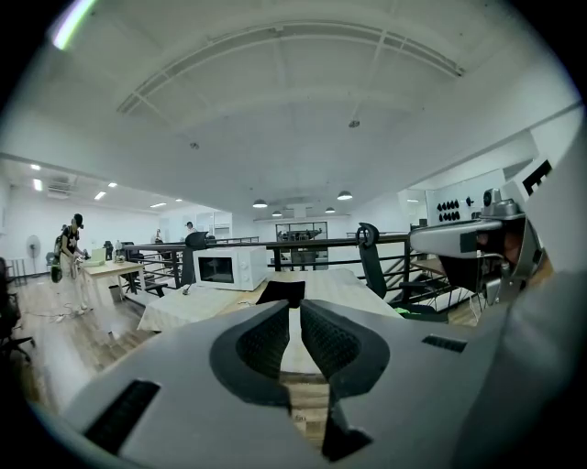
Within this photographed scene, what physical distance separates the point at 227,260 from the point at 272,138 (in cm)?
336.9

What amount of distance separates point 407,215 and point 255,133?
4755 millimetres

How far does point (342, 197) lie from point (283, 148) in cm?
247.2

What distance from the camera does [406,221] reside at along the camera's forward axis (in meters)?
3.50

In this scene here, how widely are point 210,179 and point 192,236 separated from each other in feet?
10.70

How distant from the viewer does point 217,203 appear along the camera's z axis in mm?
4332

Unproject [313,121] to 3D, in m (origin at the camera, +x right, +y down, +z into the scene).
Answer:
(0.401, -2.417, 2.501)

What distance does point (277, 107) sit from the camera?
2.14 meters

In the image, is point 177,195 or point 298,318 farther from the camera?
point 177,195

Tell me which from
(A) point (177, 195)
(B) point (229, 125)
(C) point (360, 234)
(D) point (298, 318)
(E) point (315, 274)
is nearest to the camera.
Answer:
(D) point (298, 318)

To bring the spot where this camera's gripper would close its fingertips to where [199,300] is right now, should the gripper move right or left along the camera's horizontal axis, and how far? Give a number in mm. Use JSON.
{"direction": "left", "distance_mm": 514}

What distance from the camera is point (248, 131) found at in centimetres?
267.5

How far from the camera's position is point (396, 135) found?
7.927ft

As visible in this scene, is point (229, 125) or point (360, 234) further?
point (229, 125)

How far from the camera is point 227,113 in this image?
2.07m

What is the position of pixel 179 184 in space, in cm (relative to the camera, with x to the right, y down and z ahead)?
(-280.9, -118.0, 269.6)

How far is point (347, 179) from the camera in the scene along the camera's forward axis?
490.3 cm

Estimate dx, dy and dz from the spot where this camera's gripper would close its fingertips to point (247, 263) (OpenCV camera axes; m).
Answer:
(-0.276, 0.120, 0.639)

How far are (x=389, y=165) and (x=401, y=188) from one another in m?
0.73

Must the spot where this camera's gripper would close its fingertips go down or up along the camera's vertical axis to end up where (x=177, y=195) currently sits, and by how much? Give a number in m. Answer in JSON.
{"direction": "up", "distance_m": 0.977}

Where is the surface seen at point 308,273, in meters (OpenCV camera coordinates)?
(0.115, 0.336, 1.110)

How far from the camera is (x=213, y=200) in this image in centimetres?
405.5

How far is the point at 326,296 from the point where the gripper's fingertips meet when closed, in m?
0.66

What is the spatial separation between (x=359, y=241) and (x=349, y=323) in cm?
94.7

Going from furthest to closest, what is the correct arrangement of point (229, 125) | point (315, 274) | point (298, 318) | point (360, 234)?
point (229, 125), point (315, 274), point (360, 234), point (298, 318)

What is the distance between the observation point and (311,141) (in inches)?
123.95

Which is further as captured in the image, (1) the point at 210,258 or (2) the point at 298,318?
(1) the point at 210,258
